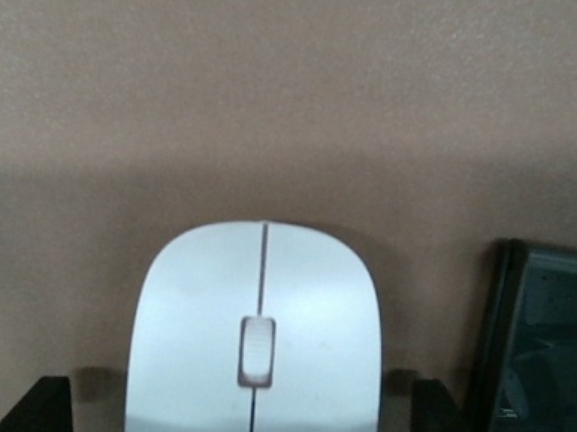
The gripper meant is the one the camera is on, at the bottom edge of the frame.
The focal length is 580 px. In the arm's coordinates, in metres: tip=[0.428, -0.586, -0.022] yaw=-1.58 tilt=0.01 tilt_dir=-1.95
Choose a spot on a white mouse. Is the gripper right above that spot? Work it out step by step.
White mouse: pixel (256, 386)
Where the gripper would land: (241, 415)
Gap right in the image ~ 0.006 m
Gap up in the image ~ 0.026 m
Image right, in the arm's axes = (cos(yaw), sin(yaw)) = (cos(-1.58), sin(-1.58)) = (-0.009, -1.000)
Image up, in the arm's axes = (-sin(yaw), cos(yaw)) = (1.000, -0.009)
Move = gap right * image right + gap up * image up = 0.006 * (-0.009, -1.000) + 0.026 * (1.000, -0.009) = (0.026, -0.006) m
Goal = tip + move = (0.428, -0.586) + (0.026, -0.006) = (0.454, -0.592) m
Distance to move = sqrt(0.026**2 + (-0.006)**2) = 0.027 m
Lined up (within 0.02 m)? 0.027 >= 0.02, so no
